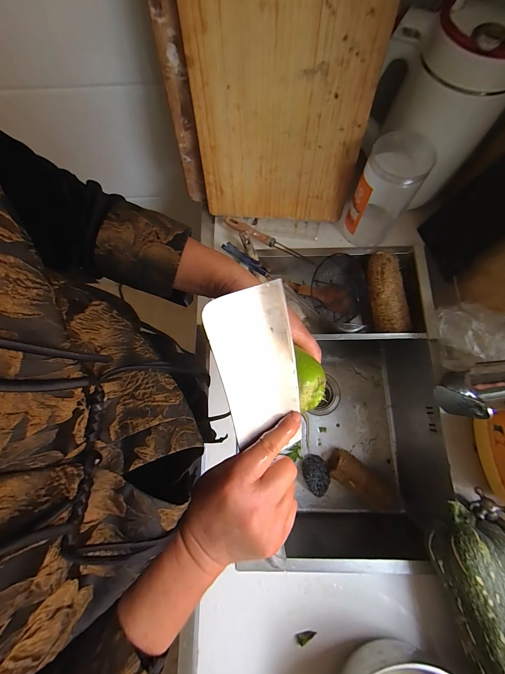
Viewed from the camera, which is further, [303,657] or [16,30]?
[16,30]

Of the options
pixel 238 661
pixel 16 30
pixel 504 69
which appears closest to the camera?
pixel 504 69

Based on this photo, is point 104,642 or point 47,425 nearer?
point 47,425

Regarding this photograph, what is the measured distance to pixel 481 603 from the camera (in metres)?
0.36

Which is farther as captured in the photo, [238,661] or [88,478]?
[238,661]

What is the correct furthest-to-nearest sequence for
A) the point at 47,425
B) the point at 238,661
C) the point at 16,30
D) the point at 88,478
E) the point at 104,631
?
the point at 16,30, the point at 238,661, the point at 104,631, the point at 88,478, the point at 47,425

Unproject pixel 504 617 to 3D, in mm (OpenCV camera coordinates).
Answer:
(323, 360, 354)

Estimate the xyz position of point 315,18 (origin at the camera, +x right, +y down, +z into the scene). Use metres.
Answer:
(0.088, -0.446, 0.387)

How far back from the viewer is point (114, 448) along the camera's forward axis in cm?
22.0

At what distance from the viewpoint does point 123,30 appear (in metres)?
0.49

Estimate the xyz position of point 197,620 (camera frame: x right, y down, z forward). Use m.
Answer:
(-0.089, 0.460, 0.449)

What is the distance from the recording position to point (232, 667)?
16.86 inches

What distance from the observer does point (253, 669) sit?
426 mm

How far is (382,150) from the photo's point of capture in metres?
0.50

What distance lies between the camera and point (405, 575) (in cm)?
45.1

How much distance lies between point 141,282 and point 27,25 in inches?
23.93

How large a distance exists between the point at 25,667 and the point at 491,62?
787 millimetres

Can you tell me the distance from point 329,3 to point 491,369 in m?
0.51

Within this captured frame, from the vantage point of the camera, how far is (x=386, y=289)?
0.57 metres

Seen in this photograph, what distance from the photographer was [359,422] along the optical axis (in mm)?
711

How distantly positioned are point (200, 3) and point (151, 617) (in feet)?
2.24

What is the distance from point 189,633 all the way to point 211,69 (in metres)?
0.89

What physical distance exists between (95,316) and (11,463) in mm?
114
